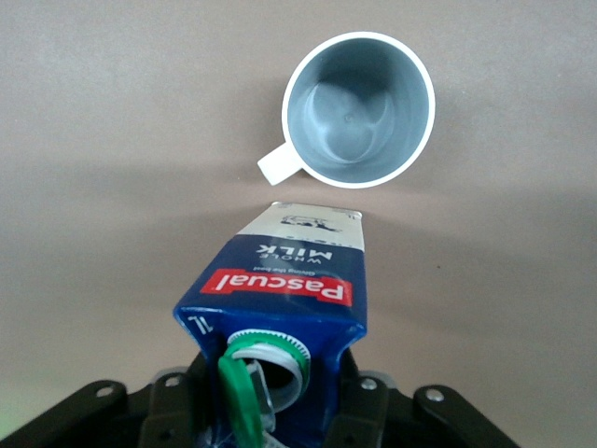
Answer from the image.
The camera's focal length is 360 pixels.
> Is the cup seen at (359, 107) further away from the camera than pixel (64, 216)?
No
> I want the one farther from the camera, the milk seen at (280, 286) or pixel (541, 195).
pixel (541, 195)
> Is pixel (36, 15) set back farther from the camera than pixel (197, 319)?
Yes
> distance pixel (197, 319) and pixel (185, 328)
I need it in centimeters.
0.8
